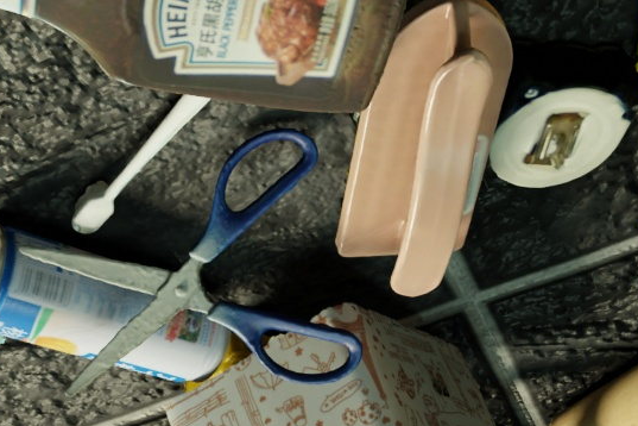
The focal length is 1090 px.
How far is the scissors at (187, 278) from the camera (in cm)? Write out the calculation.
Edges: (20, 246), (299, 181)
Actual size across the line of sight ≈ 13.6 cm
Size in the image = √((299 - 20)² + (246 - 181)²) = 286 px
Distance = focal length × actual size / size in the image = 1090 × 13.6 / 286 = 51.8 cm
